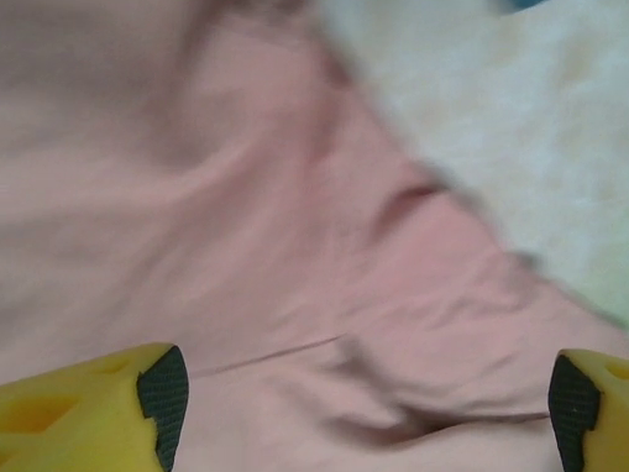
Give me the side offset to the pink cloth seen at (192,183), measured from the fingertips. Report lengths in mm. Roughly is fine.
Probably 75 mm left.

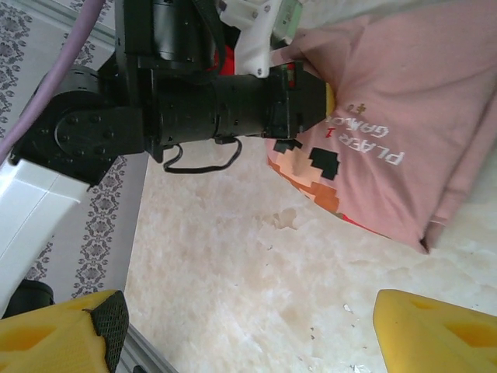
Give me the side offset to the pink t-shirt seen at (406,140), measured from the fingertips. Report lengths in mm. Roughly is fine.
Probably 131 mm right.

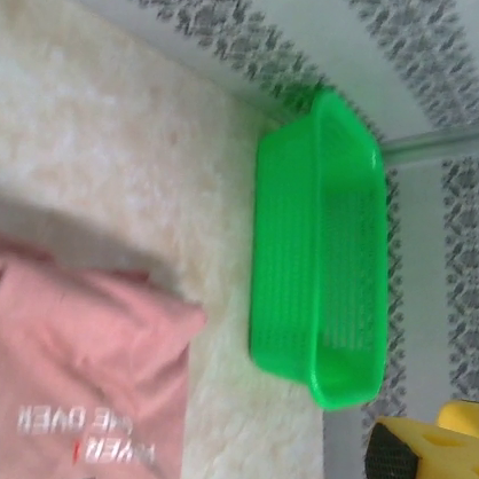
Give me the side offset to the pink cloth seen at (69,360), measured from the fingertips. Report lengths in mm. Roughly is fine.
Probably 71 mm left.

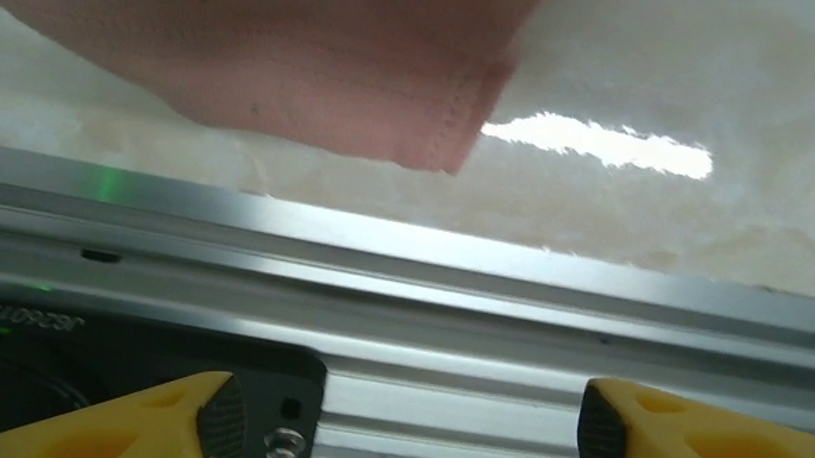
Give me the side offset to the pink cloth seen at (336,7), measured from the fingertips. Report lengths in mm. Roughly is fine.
Probably 16 mm left.

